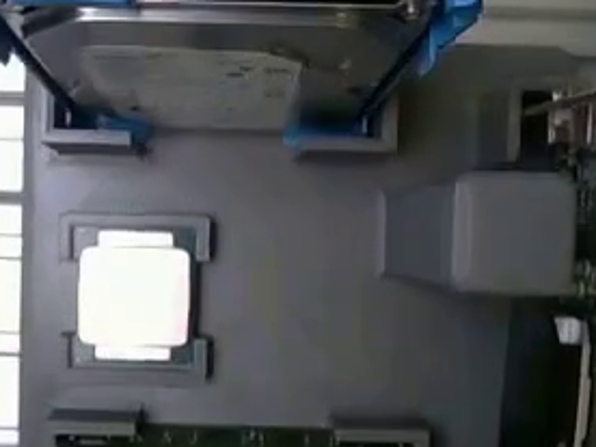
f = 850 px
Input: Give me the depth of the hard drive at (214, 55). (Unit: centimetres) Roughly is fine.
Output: 22 centimetres
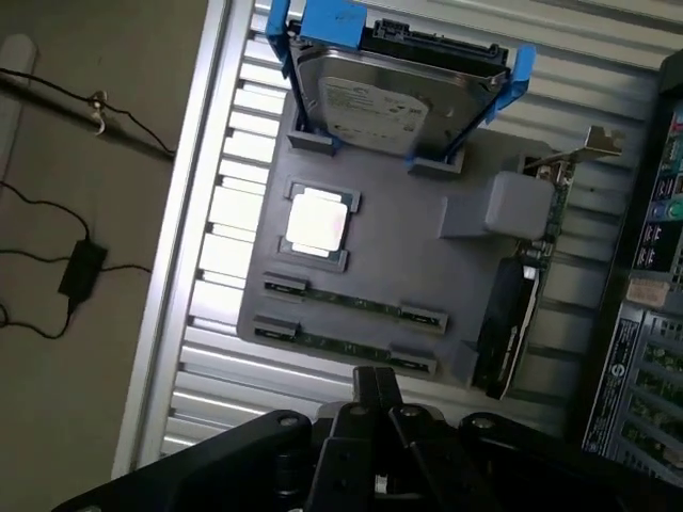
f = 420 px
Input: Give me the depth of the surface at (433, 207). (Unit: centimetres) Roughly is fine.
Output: 33 centimetres
